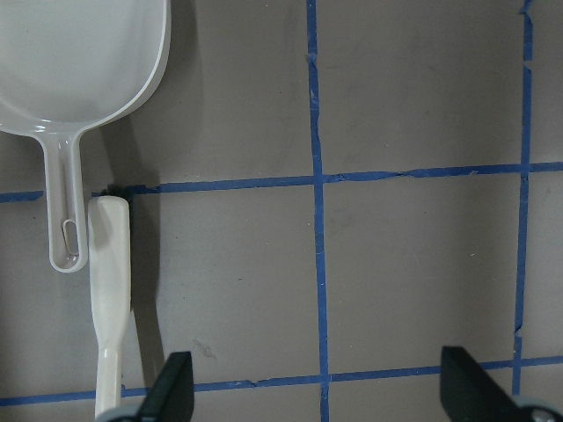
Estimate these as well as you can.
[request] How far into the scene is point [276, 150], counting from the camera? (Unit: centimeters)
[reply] 45.1 centimeters
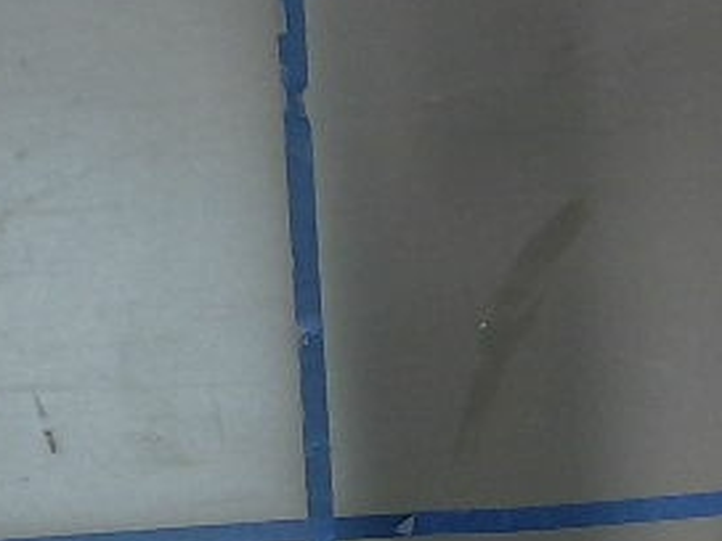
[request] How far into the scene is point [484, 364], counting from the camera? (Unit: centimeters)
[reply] 47.1 centimeters
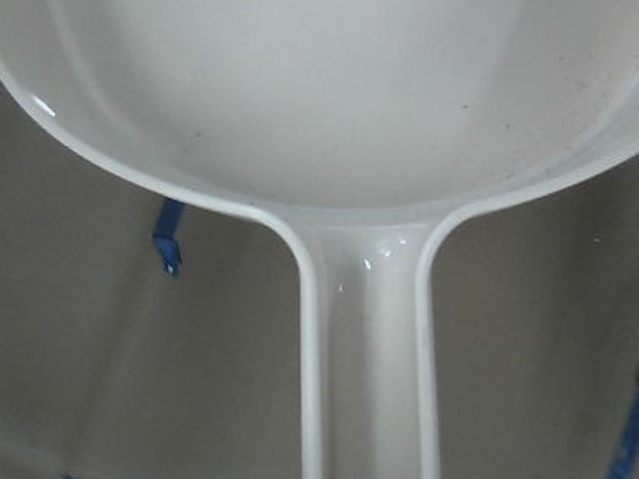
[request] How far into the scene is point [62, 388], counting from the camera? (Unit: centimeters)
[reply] 36.2 centimeters
